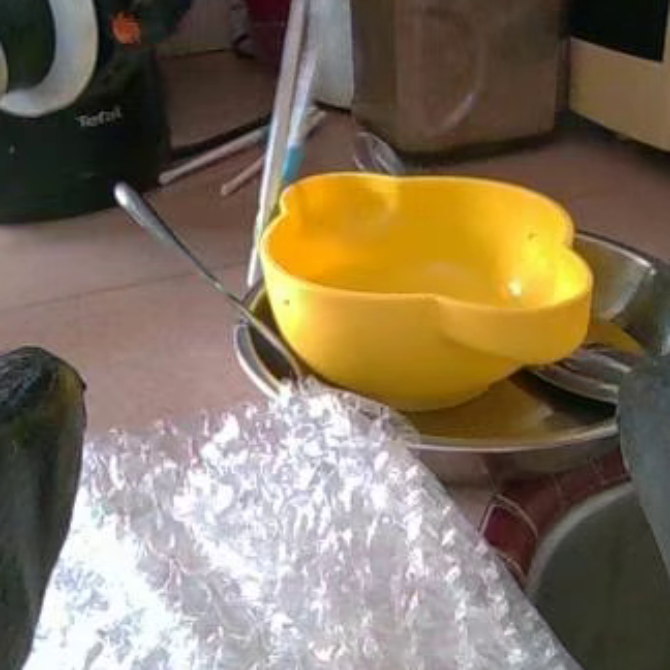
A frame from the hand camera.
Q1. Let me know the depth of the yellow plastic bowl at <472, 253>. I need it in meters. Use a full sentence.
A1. Relative to the camera, the yellow plastic bowl at <472, 253> sits at a depth of 0.321 meters.

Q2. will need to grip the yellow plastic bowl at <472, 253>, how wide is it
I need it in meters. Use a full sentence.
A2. Side to side, the width of the yellow plastic bowl at <472, 253> is about 0.100 meters.

